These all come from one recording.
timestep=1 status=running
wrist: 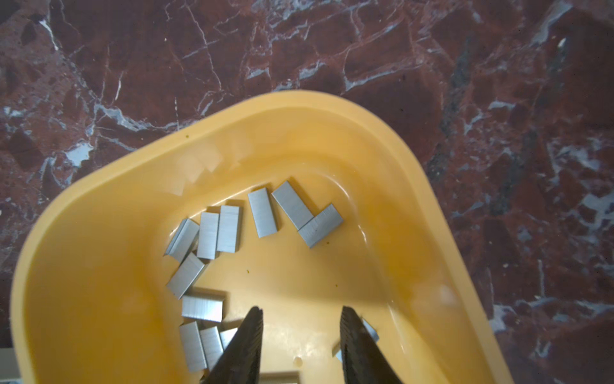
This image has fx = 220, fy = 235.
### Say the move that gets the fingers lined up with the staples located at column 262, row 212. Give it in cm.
left 2.1; up 1.7

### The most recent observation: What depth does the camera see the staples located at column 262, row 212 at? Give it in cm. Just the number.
13.4

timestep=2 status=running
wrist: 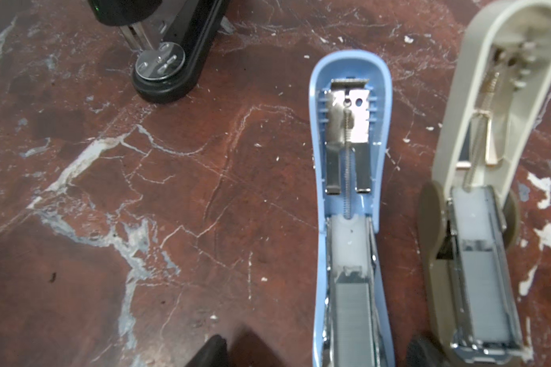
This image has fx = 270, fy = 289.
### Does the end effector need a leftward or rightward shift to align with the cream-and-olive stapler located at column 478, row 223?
right

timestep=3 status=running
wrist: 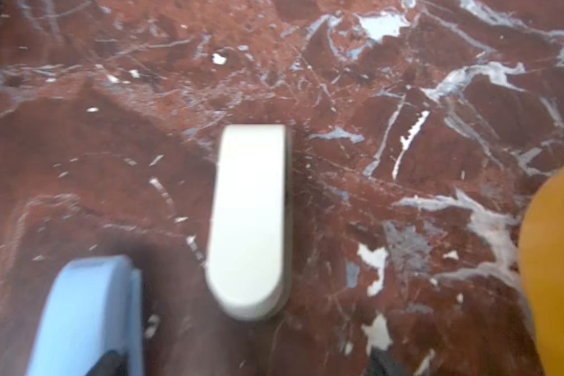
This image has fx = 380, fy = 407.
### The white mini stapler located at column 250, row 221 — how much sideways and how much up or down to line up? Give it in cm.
right 0.4; up 1.8

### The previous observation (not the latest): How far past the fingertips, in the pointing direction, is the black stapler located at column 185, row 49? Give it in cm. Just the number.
12.2

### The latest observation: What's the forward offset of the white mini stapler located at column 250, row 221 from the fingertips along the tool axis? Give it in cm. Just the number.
3.2

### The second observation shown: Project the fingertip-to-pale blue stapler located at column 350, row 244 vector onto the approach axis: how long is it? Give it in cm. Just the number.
2.0

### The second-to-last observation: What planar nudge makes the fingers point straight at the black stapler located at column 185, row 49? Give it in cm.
left 7.5; up 8.8

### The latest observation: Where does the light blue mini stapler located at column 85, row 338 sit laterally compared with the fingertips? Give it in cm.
left 4.6

